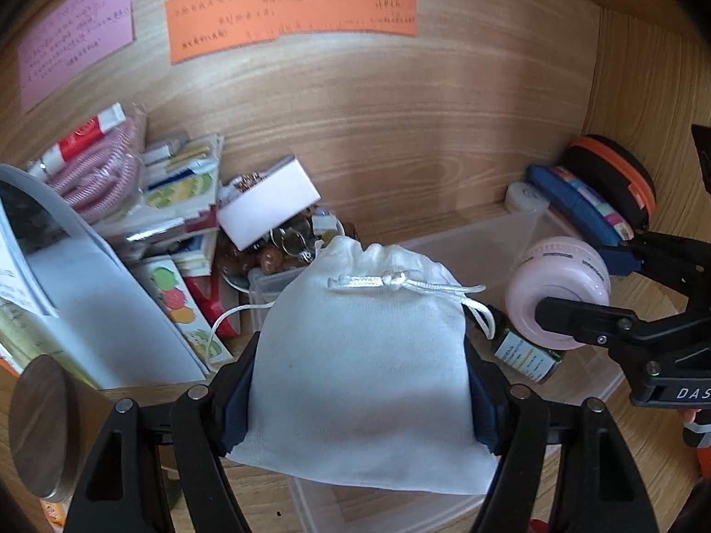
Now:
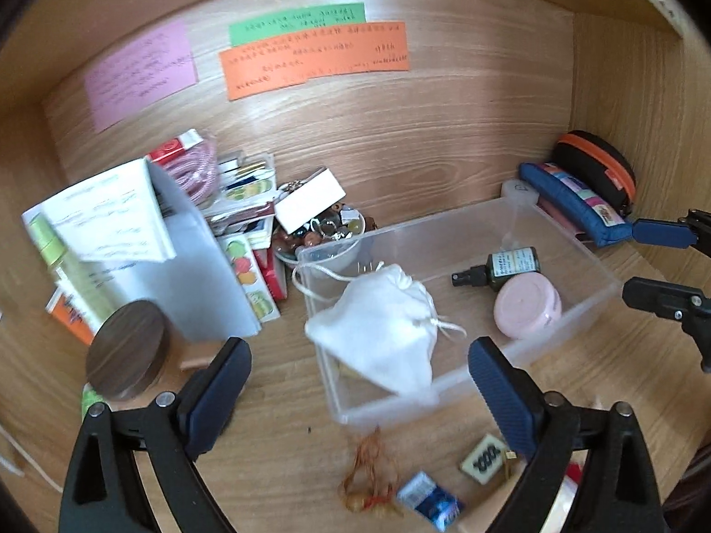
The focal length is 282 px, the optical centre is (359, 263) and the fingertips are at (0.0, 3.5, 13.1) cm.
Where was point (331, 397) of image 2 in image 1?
[304, 519]
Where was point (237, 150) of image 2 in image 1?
[178, 130]
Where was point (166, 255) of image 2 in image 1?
[45, 310]
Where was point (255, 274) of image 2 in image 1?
[192, 310]
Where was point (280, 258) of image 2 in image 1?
[229, 283]
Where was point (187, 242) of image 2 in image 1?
[93, 273]
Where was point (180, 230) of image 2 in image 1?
[81, 258]
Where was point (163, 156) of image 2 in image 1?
[75, 144]
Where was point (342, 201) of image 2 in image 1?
[314, 204]
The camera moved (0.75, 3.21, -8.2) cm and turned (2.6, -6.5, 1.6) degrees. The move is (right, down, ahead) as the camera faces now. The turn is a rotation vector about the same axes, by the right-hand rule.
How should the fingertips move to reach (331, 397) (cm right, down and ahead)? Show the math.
Match in image 1: (304, 519)
Lens distortion: too large to triangulate
Estimated depth ≈ 15.2 cm
Right of the camera ≈ -1.7 cm
Down from the camera ≈ 7.9 cm
From the fingertips = (right, down, depth) - fingertips = (-1.7, 7.9, 15.2) - (0.0, 3.5, 13.1) = (-1.7, 4.4, 2.1) cm
Between the fingers? no
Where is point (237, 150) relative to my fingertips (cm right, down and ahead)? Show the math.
Match in image 1: (178, 130)
Lens distortion: too large to triangulate
Estimated depth ≈ 28.5 cm
Right of the camera ≈ -14.1 cm
Down from the camera ≈ -13.1 cm
From the fingertips = (right, down, depth) - fingertips = (-14.1, -13.1, 28.5) - (0.0, 3.5, 13.1) = (-14.1, -16.6, 15.4) cm
Between the fingers? no
